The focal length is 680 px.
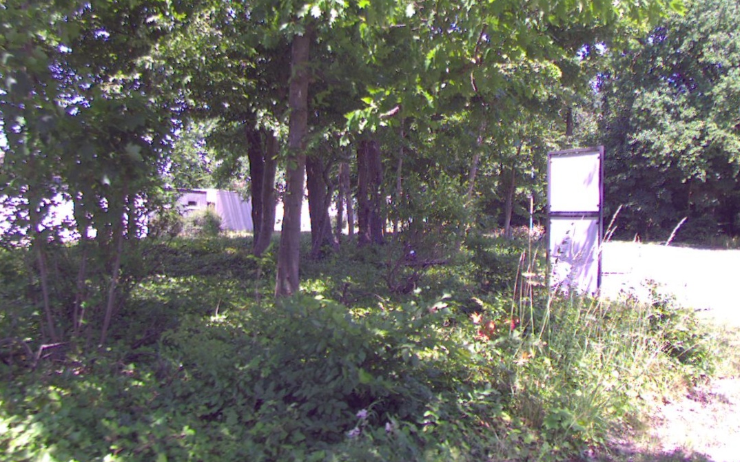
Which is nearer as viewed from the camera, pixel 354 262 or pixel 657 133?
pixel 354 262

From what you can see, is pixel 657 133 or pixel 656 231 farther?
pixel 656 231

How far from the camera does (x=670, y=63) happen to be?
40083 millimetres

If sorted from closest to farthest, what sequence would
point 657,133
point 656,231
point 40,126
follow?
point 40,126 < point 657,133 < point 656,231

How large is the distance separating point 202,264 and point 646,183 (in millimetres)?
35217

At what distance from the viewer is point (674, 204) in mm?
41866

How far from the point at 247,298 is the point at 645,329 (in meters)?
4.95

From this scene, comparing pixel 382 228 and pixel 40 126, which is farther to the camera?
pixel 382 228

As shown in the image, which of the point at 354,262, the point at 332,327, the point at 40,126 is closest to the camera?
the point at 40,126

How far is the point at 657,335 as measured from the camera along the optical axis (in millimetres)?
6237

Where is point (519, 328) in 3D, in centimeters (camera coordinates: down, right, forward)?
(99, 155, 725)

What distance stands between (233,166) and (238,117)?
8.50 m

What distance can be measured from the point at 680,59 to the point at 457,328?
122 feet

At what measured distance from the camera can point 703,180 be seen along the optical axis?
3931 centimetres

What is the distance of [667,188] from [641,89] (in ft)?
19.0

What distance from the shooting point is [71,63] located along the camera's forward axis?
426 inches

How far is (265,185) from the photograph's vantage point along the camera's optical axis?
117ft

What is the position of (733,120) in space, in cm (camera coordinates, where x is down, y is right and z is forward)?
(-514, 1751, 3409)

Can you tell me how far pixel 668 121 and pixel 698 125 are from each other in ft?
8.36

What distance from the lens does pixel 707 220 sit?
4037cm

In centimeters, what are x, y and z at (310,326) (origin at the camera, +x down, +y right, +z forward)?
(89, -58, 660)

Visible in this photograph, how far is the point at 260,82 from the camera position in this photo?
1130cm

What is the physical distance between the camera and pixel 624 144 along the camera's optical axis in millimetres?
42030
